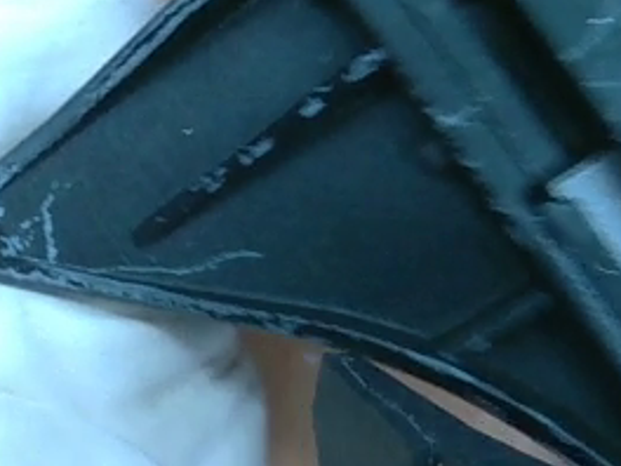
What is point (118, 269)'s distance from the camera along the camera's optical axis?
6.14 inches

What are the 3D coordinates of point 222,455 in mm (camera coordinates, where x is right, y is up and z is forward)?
(-16, -38, 173)

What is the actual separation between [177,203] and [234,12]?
0.096 feet

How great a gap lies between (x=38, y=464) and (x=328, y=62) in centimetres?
7.6

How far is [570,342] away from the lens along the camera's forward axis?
142 mm

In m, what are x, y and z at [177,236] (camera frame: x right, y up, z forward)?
(-0.021, -0.001, 0.154)

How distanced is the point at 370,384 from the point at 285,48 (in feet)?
0.162

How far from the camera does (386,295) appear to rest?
14.8cm

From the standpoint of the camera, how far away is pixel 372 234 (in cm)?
14.8

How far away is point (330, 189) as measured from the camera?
5.84 inches

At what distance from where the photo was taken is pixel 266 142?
0.145m

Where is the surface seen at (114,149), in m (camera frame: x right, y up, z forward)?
(-0.030, 0.013, 0.154)

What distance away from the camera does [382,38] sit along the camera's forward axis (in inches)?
5.23

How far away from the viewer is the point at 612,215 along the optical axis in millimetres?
140

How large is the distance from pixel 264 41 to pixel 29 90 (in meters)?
0.041

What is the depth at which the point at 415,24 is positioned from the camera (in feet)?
0.433
